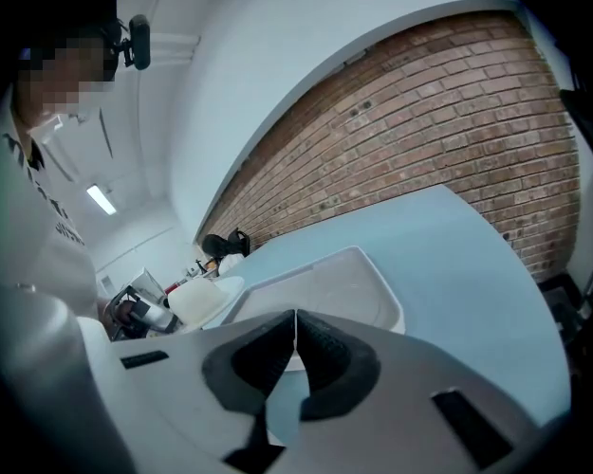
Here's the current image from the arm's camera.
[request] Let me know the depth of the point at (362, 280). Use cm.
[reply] It's about 20 cm away.
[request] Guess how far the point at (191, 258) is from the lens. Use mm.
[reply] About 3685 mm.
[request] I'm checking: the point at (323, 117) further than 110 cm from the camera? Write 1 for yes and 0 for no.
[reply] 0
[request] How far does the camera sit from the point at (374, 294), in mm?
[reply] Estimated at 163 mm.
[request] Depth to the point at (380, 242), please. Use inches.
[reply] 12 in.
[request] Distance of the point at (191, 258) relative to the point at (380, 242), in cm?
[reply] My estimate is 478 cm.
